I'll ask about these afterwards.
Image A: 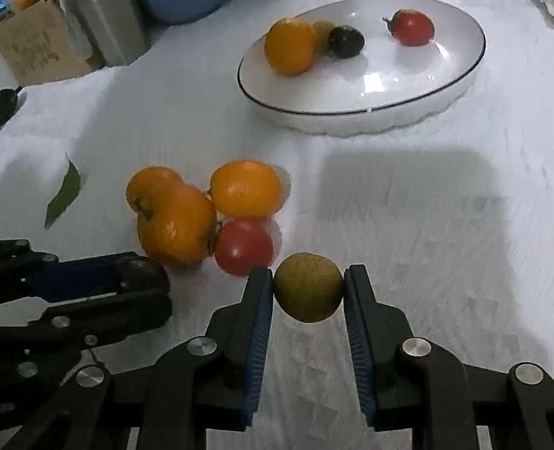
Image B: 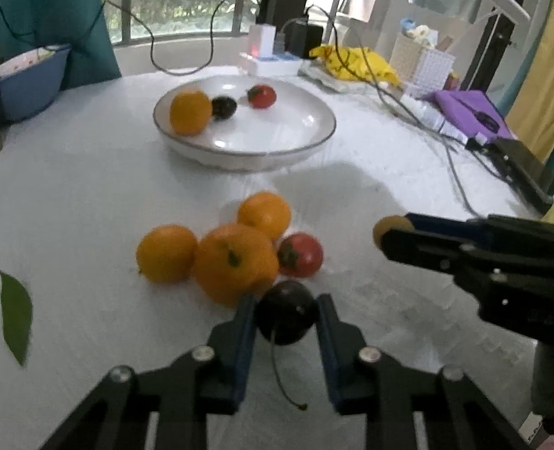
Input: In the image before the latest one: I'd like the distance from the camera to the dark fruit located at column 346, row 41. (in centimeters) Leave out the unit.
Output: 24.9
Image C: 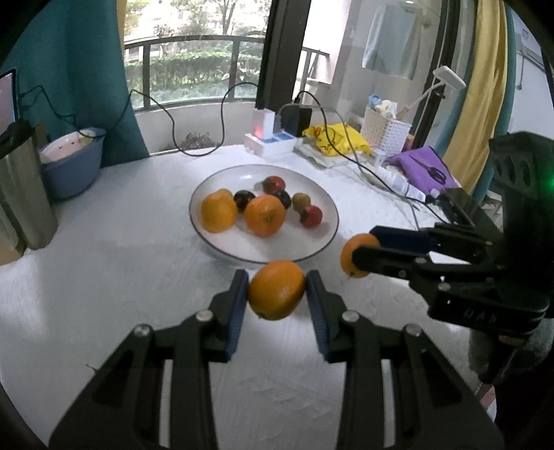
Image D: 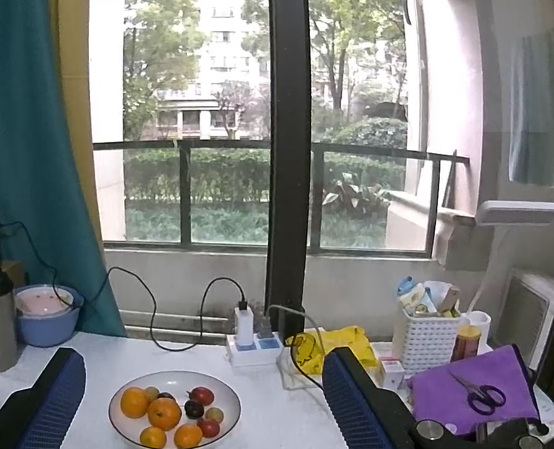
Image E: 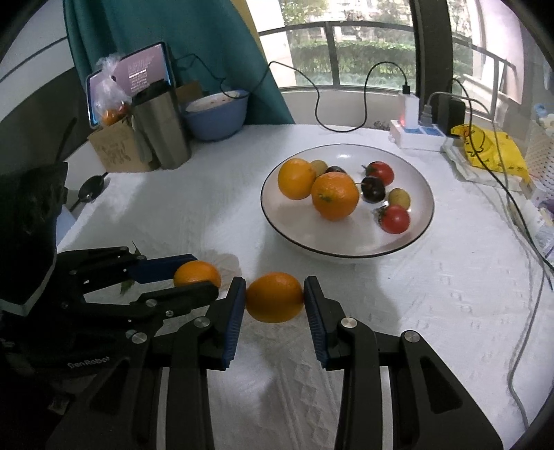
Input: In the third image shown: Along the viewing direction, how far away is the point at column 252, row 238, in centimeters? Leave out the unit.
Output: 23.7
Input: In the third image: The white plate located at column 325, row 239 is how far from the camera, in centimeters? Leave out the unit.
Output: 22.6
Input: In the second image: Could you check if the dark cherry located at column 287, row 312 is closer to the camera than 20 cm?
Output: yes
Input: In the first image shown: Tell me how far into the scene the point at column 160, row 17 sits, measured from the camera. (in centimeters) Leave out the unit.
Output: 43.8
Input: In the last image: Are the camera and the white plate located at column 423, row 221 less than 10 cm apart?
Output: no
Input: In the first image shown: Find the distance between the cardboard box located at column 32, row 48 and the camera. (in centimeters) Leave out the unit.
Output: 43.7
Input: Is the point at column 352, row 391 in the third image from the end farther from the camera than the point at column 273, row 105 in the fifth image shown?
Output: no
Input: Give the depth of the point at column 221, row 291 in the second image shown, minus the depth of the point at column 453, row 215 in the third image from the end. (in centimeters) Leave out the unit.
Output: -19.9
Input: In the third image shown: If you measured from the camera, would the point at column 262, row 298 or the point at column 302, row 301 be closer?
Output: point at column 262, row 298
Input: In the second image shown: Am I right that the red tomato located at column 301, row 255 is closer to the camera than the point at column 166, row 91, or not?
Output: yes
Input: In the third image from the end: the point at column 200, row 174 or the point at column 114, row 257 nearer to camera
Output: point at column 114, row 257
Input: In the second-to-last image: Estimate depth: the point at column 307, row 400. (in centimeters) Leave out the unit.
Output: 53.1
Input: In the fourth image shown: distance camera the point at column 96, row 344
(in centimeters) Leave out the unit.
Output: 63.2
